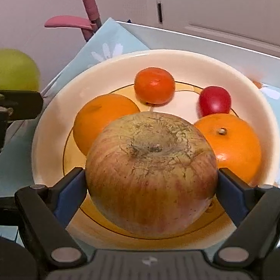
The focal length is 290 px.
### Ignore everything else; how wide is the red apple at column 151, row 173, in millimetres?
I'd say 60 millimeters.

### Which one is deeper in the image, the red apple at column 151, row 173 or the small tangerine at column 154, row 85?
Farther: the small tangerine

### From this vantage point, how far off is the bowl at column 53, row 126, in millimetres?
The bowl at column 53, row 126 sits about 248 millimeters away.

